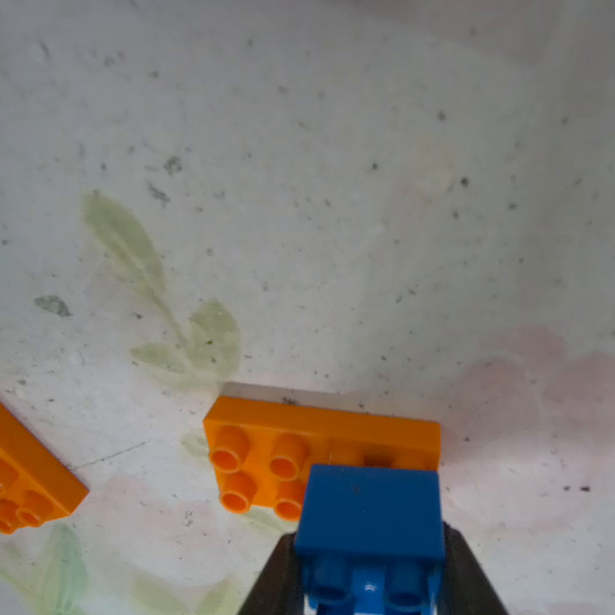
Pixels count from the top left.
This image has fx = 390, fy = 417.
(1) What's the minimum gripper opening that fits around the small blue brick?
(A) 0.05m
(B) 0.09m
(C) 0.16m
(D) 0.03m
Solution: (D)
(2) please estimate depth for the small blue brick
(A) 0.17m
(B) 0.08m
(C) 0.12m
(D) 0.25m
Solution: (B)
